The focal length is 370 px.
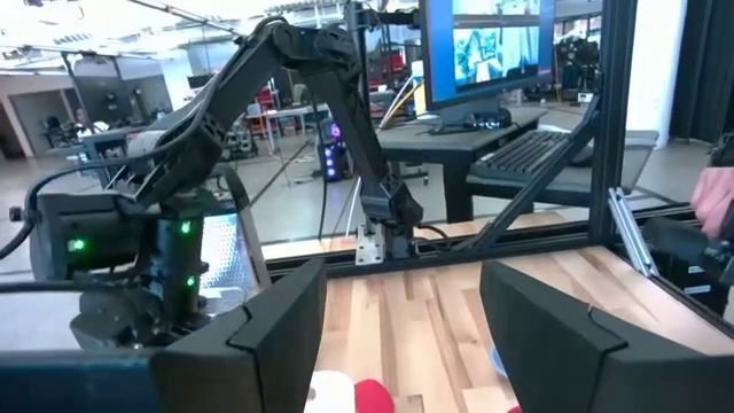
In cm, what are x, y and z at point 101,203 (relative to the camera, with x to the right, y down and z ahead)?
(-22.7, -0.6, 31.1)

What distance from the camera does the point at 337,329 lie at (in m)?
0.537

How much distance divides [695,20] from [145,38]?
18.188ft

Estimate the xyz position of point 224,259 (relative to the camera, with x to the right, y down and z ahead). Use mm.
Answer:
(-227, 77, 577)

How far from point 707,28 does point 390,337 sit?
448.3 cm

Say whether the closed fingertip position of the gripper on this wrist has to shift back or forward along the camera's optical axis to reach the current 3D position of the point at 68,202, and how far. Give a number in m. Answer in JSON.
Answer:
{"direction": "forward", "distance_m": 0.185}

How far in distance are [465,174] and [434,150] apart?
104 millimetres

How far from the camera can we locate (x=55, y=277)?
0.945ft

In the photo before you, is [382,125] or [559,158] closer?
[559,158]

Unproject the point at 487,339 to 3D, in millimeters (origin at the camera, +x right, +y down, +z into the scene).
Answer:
(152, 166, 478)

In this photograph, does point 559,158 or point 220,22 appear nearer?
point 559,158

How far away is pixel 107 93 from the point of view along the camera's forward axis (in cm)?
377.9

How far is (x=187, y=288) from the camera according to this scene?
1.209 ft

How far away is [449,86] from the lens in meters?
0.947

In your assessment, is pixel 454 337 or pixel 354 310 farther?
pixel 354 310

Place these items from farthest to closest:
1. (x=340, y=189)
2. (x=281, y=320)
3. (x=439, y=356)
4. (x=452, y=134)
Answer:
(x=340, y=189) > (x=452, y=134) > (x=439, y=356) > (x=281, y=320)

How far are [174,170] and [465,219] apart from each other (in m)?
0.796

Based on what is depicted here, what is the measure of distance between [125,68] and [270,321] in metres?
4.969

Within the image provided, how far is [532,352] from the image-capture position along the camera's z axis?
0.257ft

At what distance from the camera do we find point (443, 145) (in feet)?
3.232

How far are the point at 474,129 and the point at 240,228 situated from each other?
0.778m

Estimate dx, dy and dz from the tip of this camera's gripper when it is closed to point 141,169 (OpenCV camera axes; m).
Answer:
(-0.218, -0.056, 0.226)

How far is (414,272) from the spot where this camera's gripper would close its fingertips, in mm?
558

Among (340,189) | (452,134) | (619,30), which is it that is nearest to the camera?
(619,30)

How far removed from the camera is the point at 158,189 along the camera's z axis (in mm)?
327

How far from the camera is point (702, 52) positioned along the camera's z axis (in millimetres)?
3374

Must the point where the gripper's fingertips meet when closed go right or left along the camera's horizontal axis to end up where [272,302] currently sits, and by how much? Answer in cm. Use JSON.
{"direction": "left", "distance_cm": 3.0}
